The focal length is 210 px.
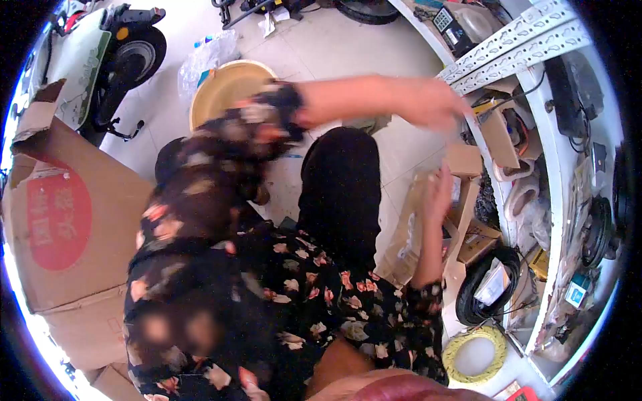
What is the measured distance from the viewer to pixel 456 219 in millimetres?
594

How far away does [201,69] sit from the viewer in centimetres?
56.8

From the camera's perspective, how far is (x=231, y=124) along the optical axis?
0.642 feet

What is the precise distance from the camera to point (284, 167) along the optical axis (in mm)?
804

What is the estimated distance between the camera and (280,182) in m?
0.793

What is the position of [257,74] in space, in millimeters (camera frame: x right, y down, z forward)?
(-208, -441, 646)

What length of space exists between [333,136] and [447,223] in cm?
54.2

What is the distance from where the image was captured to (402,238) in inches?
28.81

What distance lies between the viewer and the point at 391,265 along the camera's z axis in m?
0.740

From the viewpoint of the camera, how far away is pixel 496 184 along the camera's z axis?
53.6 centimetres

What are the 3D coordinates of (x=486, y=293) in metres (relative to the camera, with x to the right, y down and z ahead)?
(0.661, 0.383, 0.513)

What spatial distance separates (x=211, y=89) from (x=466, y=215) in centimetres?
103.7

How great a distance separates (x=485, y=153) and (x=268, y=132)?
723 mm

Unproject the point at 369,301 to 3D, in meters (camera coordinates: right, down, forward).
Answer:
(0.078, 0.152, 0.257)

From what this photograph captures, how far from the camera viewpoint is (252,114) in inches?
7.63
